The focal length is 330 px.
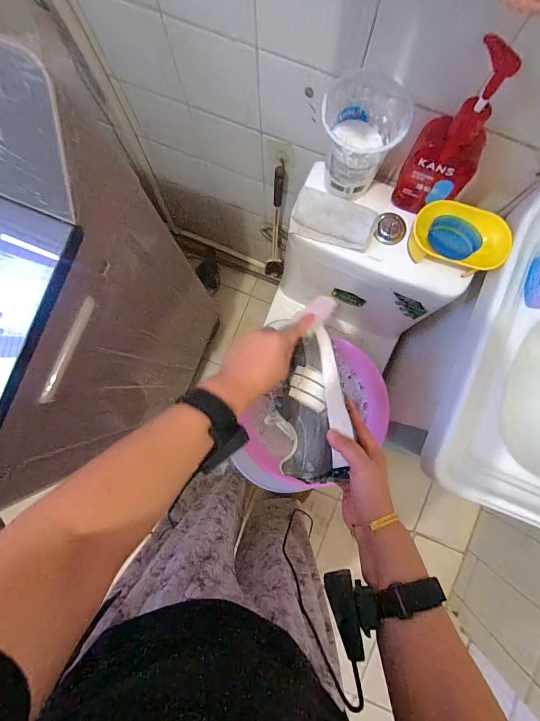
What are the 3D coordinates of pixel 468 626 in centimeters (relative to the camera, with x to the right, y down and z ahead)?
(68.9, 92.4, 113.4)

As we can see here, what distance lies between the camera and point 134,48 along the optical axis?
1.924 feet

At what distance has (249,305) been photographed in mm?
1378

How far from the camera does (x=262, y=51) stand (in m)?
0.487

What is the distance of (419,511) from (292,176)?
4.137 feet

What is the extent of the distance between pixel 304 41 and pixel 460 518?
1.475 meters

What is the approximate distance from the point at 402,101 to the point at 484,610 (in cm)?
145.2

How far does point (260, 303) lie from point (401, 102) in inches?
37.04

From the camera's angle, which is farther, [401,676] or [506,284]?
[506,284]

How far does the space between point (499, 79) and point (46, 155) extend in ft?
1.606

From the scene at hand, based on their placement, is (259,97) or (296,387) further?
(259,97)

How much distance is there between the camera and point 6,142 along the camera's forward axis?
0.314 metres

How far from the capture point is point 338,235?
55.9 cm

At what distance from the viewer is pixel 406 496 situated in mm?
1299

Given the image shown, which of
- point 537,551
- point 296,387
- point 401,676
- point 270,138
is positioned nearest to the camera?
point 401,676

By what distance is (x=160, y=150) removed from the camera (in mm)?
861

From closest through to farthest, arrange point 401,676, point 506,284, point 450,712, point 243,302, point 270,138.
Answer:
1. point 450,712
2. point 401,676
3. point 506,284
4. point 270,138
5. point 243,302

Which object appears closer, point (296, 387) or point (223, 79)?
point (296, 387)

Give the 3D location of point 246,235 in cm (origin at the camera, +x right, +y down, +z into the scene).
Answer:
(-8.1, -43.0, 112.5)

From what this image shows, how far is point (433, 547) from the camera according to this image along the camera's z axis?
1.259 metres

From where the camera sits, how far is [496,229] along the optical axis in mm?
530

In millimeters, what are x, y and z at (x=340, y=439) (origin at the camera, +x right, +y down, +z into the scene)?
(86, 97, 400)

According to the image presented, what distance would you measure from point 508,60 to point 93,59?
2.349 ft
